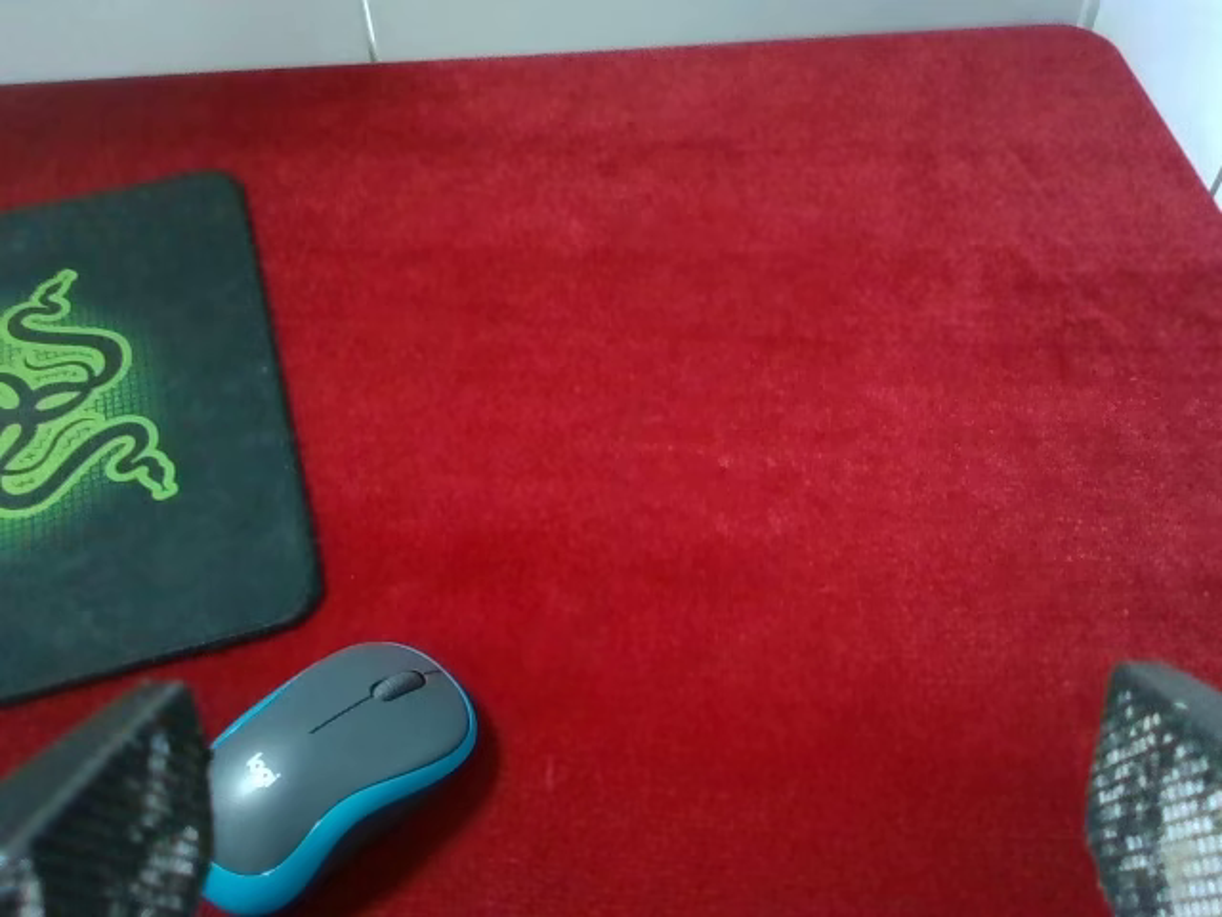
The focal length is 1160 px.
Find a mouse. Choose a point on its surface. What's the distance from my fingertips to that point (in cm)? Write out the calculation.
Where the fingertips would meet: pixel (638, 749), depth ≈ 12.0 cm
Mouse: pixel (335, 767), depth ≈ 34.6 cm
Ahead = object depth − fingertip depth = 34.6 − 12.0 = 22.6 cm
Right of the fingertips ≈ -8.5 cm
Down from the fingertips ≈ 6.1 cm
Distance = √(ahead² + right² + down²) = √(22.6² + (-8.5)² + 6.1²) = 24.9 cm
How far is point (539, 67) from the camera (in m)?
0.640
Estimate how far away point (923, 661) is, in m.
0.402
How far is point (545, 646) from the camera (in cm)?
40.9
